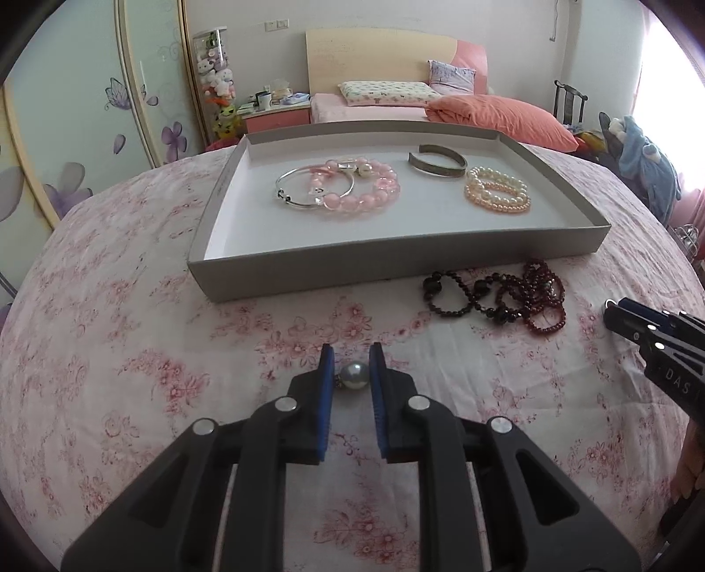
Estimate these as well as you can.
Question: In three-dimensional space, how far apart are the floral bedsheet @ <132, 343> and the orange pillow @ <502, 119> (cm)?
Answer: Best guess: 132.4 cm.

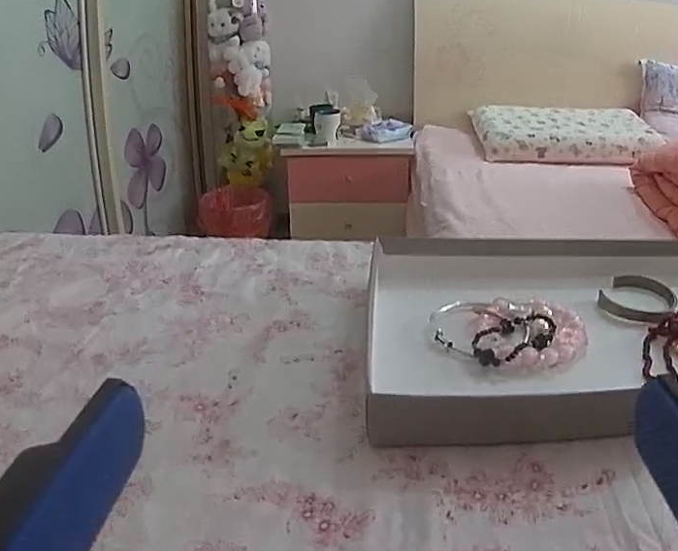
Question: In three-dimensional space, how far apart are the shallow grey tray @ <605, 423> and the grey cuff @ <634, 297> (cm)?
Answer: Best guess: 18.2 cm.

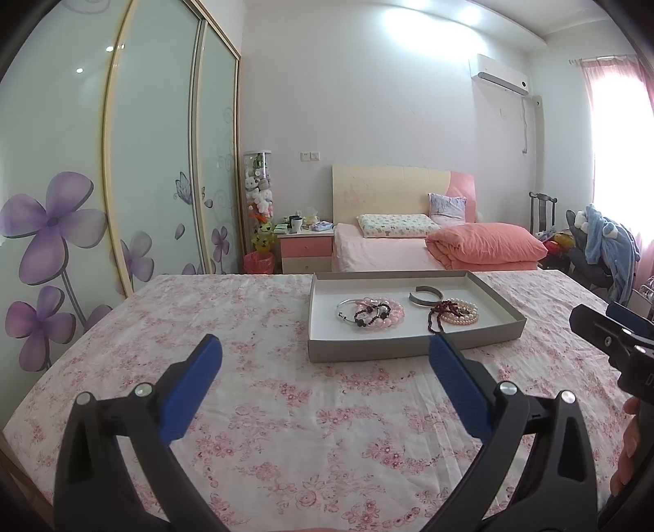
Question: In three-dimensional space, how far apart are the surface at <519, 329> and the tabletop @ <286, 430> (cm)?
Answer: Best guess: 34.3 cm.

